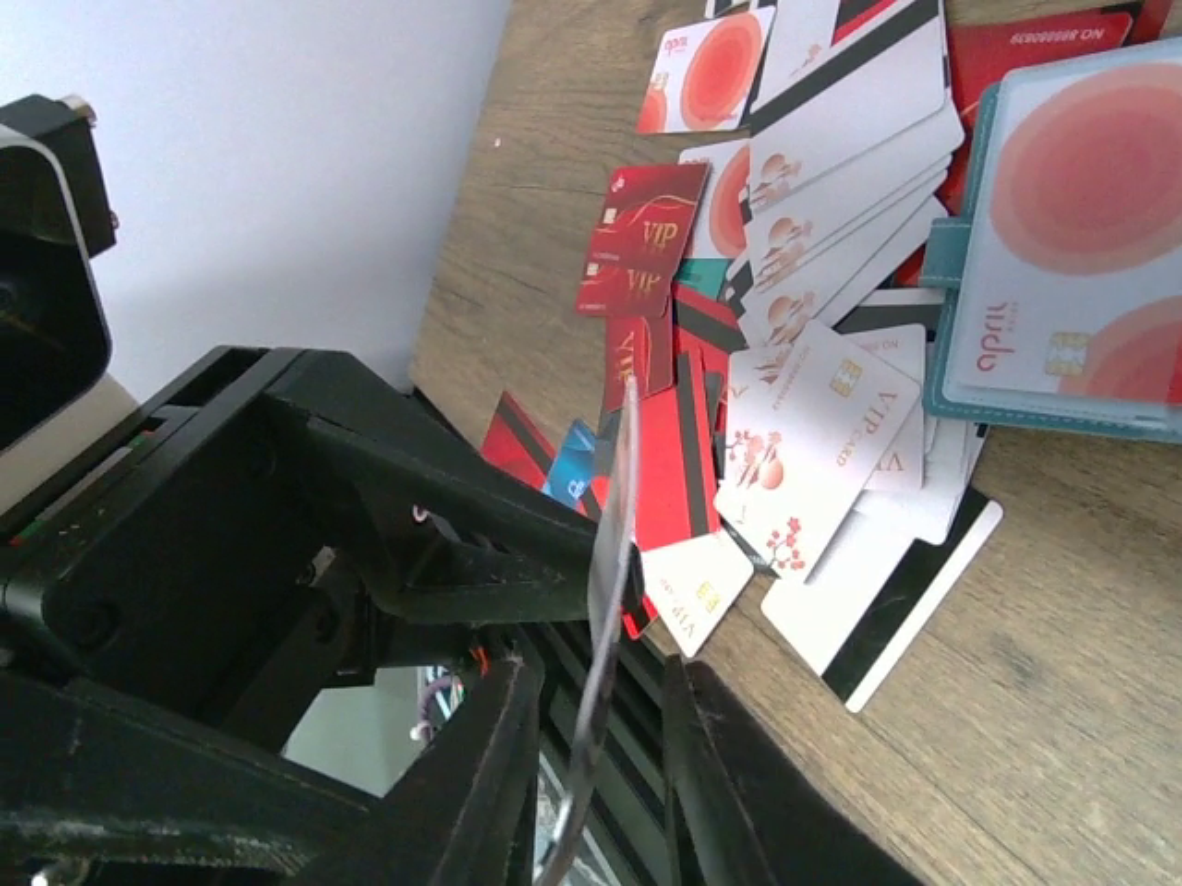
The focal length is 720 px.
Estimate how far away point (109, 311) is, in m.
0.565
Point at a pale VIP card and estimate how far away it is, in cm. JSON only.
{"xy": [839, 405], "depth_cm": 25.2}
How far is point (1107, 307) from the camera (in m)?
0.181
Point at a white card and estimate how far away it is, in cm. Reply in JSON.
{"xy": [900, 346], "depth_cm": 23.4}
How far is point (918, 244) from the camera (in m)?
0.238
